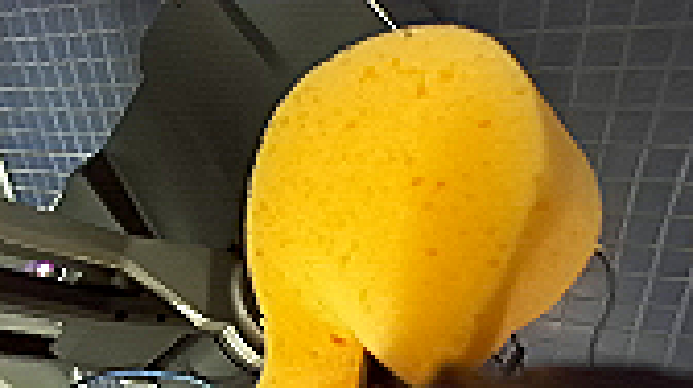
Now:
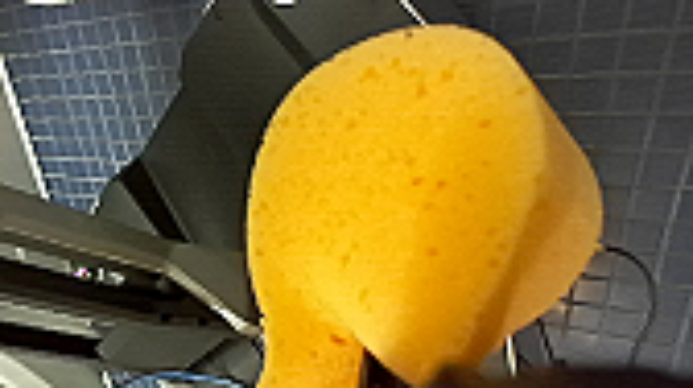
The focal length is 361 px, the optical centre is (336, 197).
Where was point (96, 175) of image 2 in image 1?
[63, 170]
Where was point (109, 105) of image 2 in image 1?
[74, 96]
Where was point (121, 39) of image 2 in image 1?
[85, 27]
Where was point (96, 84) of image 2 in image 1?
[60, 75]
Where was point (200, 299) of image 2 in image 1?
[158, 295]
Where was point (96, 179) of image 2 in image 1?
[63, 174]
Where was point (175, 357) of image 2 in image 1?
[135, 356]
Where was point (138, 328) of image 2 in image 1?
[91, 327]
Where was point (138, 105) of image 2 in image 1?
[105, 97]
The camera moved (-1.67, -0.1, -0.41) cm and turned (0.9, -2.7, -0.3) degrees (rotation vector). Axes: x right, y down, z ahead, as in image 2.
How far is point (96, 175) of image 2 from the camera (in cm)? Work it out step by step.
In image 1: (63, 170)
Lens distortion: small
Corrected for the turn = (63, 170) rotated by (-0.9, 2.7, 0.3) degrees = (89, 175)
Disparity in x = 89 - 96 = -7 px, too small to triangulate
Estimated depth ≈ 94.4 cm
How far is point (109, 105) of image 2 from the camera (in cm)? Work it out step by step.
In image 1: (74, 96)
Lens distortion: small
Corrected for the turn = (74, 96) rotated by (-0.9, 2.7, 0.3) degrees = (101, 104)
Disparity in x = 101 - 109 = -8 px, too small to triangulate
Estimated depth ≈ 84.3 cm
